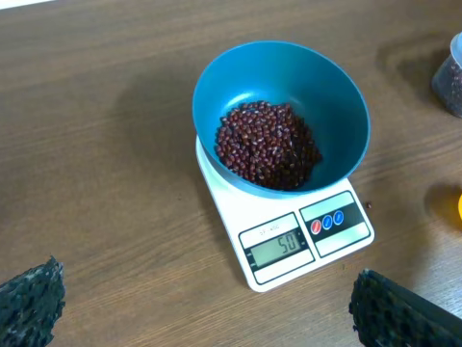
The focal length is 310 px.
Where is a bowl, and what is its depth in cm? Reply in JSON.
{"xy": [275, 71], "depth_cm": 35.1}
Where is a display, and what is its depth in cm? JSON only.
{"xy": [280, 246], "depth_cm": 32.6}
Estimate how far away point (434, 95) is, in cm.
45.7
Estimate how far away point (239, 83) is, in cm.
35.3
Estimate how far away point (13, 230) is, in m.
0.33
